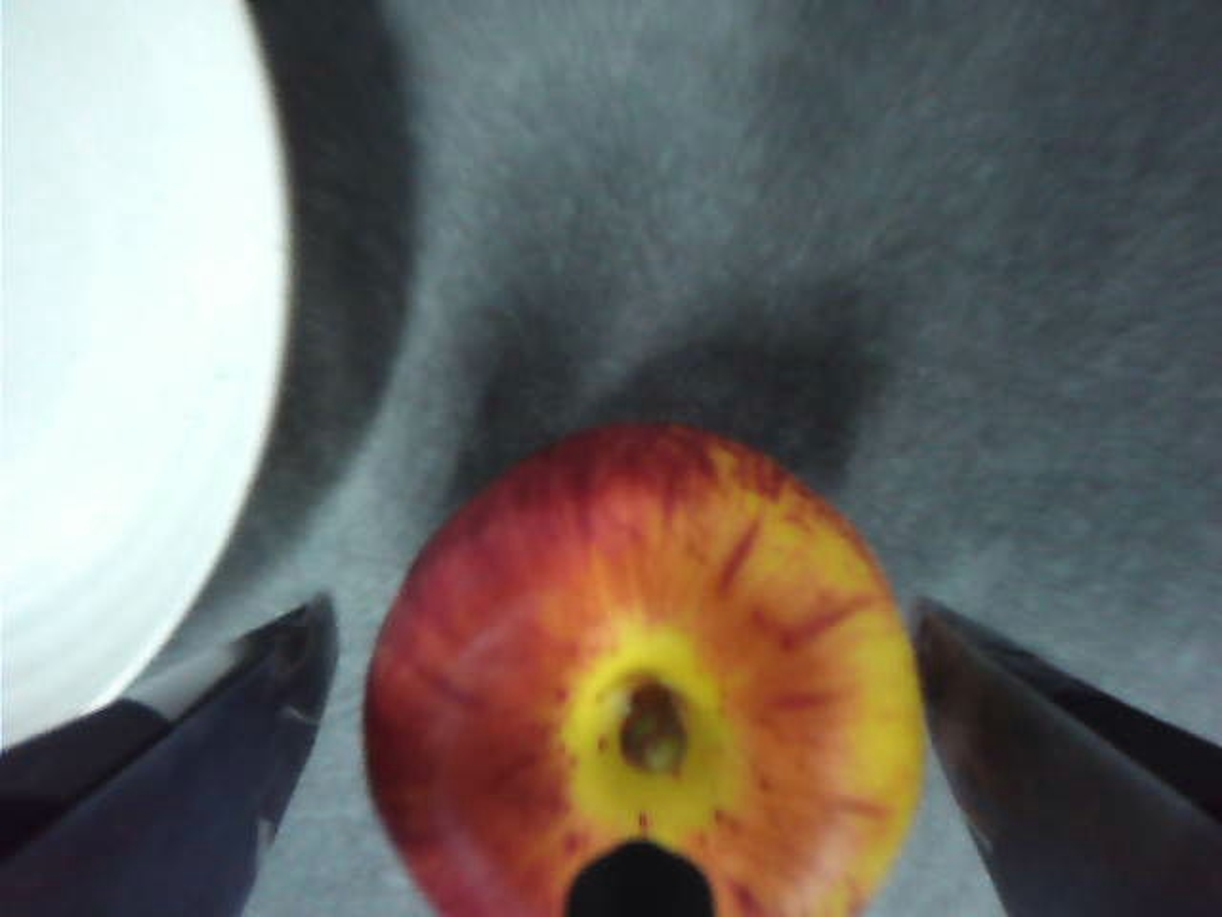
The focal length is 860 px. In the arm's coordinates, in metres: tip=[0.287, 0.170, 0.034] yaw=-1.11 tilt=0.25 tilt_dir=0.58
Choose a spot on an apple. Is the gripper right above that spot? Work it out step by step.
Apple: pixel (646, 644)
Where the gripper would land: (625, 622)
Error right in the picture: about 0.003 m
Error up in the picture: about 0.010 m, ignoring height (the point only appears below the landing spot because of the viewpoint)
Picture right, in the arm's axes = (cos(yaw), sin(yaw)) = (cos(-1.11), sin(-1.11)) = (0.445, -0.896)
Picture up, in the arm's axes = (-sin(yaw), cos(yaw)) = (0.896, 0.445)
Move = error right * picture right + error up * picture up = 0.003 * (0.445, -0.896) + 0.010 * (0.896, 0.445) = (0.010, 0.002) m
Target = tip + move = (0.287, 0.170) + (0.010, 0.002) = (0.297, 0.172) m
Distance to move = sqrt(0.010^2 + 0.002^2) = 0.010 m
Lined up (within 0.02 m)? 0.010 < 0.02, so yes
